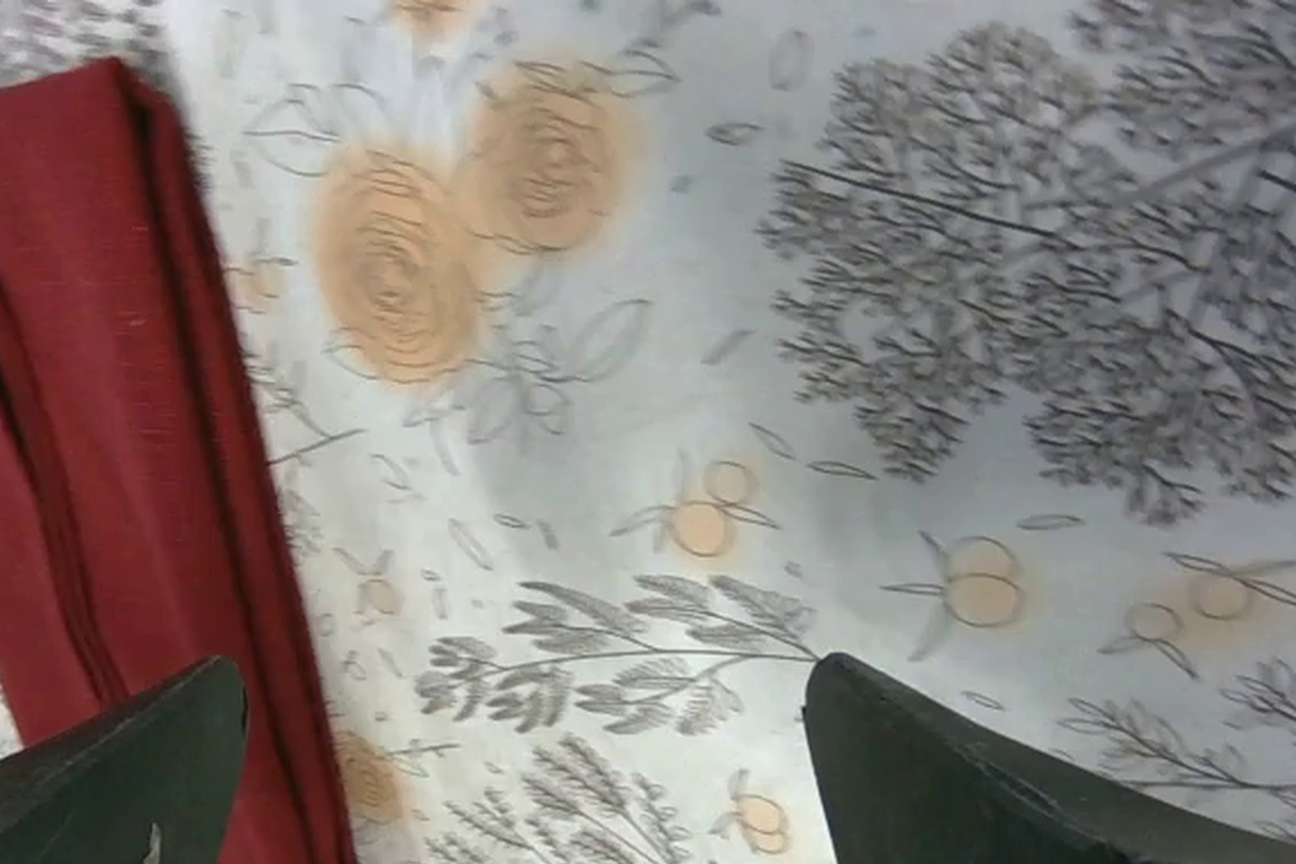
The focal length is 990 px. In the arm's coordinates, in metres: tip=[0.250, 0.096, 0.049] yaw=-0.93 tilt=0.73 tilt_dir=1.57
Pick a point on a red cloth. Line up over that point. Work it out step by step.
Red cloth: at (1, 221)
Where the gripper would land: (669, 566)
Gap right in the picture: about -0.182 m
Gap up in the picture: about 0.051 m
Picture right, in the arm's axes = (cos(yaw), sin(yaw)) = (cos(-0.93), sin(-0.93)) = (0.598, -0.802)
Picture up, in the arm's axes = (-sin(yaw), cos(yaw)) = (0.802, 0.598)
Move = gap right * picture right + gap up * picture up = -0.182 * (0.598, -0.802) + 0.051 * (0.802, 0.598) = (-0.068, 0.176) m
New position = tip + move = (0.250, 0.096) + (-0.068, 0.176) = (0.182, 0.272) m
Distance to move = sqrt((-0.068)^2 + 0.176^2) = 0.189 m
Lined up before the move (within 0.02 m)? 0.189 >= 0.02, so no
